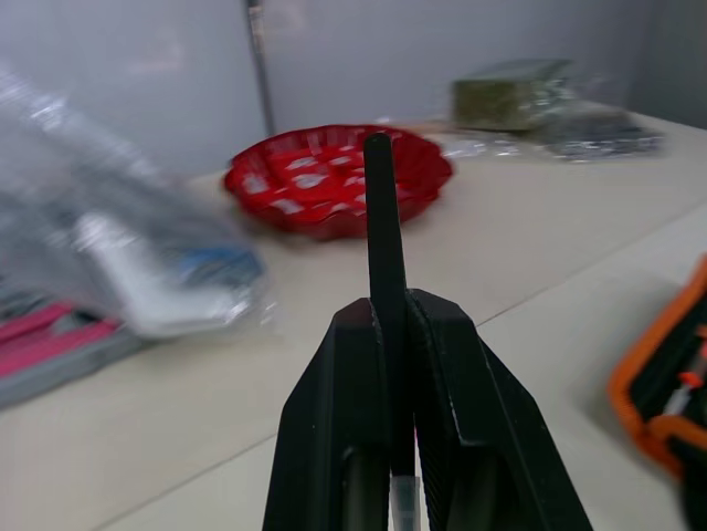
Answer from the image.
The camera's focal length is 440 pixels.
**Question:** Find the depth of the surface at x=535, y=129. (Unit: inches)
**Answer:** Around 22 in

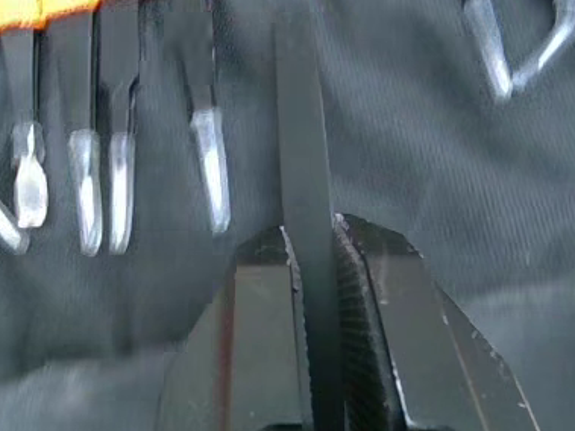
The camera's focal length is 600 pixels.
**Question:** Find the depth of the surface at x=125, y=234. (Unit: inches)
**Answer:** Around 5 in

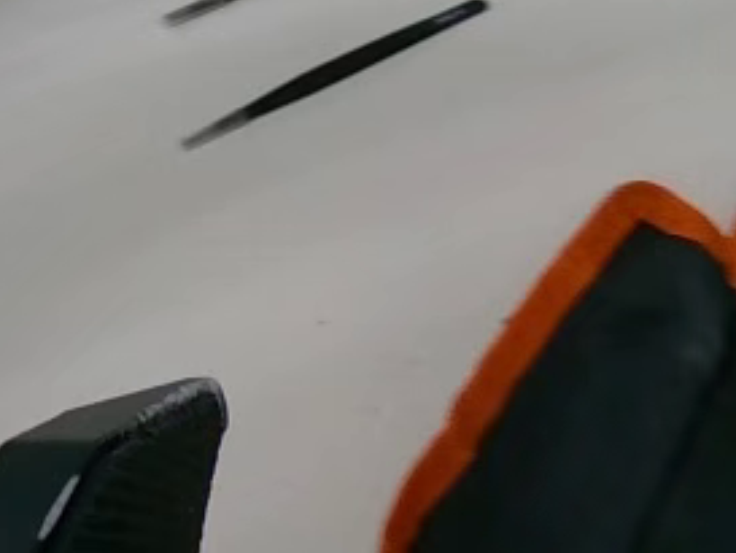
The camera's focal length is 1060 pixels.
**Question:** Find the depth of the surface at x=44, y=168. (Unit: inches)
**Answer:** Around 14 in

